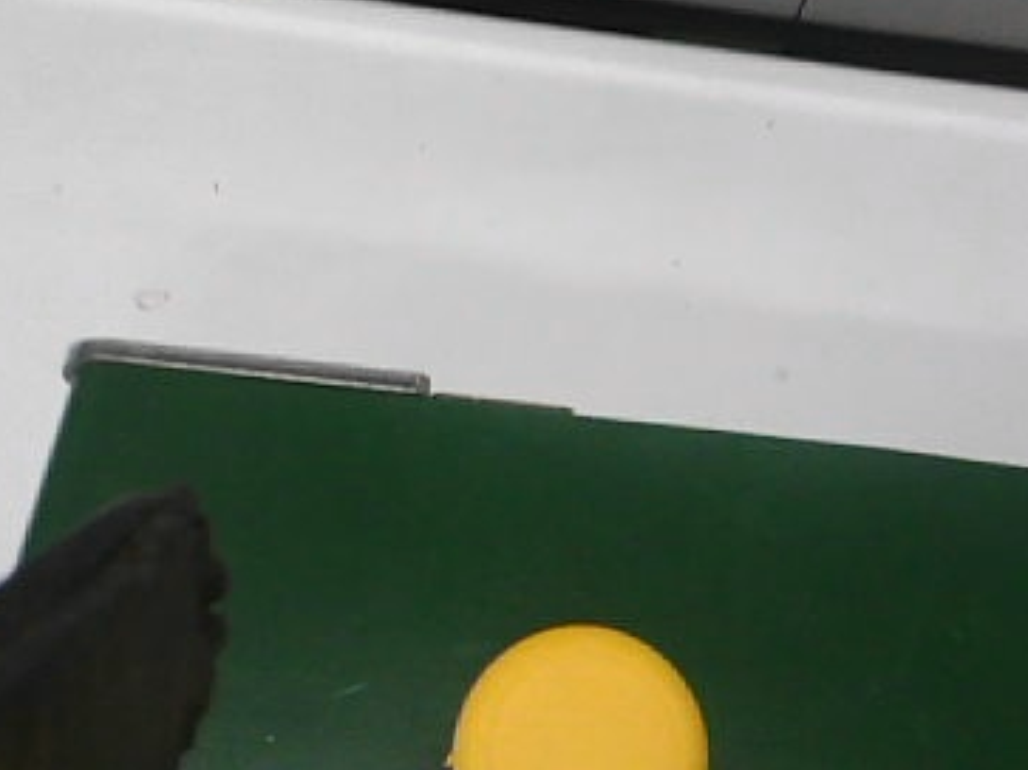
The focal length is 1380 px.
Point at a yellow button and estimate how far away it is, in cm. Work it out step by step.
Position in the image: (579, 751)
Edges: (451, 760), (706, 760)
Size in pixels = 706 - 451 = 255 px
Real size ≈ 3.8 cm
Depth = focal length × real size / size in pixels = 1380 × 3.8 / 255 = 20.6 cm
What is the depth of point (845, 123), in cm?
45.1
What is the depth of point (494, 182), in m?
0.422
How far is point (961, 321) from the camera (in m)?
0.416
